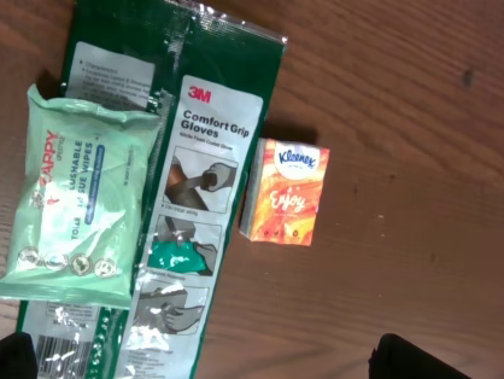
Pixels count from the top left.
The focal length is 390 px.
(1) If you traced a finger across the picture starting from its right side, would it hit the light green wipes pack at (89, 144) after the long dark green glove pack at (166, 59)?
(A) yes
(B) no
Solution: A
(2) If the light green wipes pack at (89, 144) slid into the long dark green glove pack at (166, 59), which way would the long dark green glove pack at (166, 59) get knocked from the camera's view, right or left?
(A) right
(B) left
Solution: A
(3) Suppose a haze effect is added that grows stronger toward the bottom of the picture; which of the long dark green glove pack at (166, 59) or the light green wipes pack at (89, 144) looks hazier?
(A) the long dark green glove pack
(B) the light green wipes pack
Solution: B
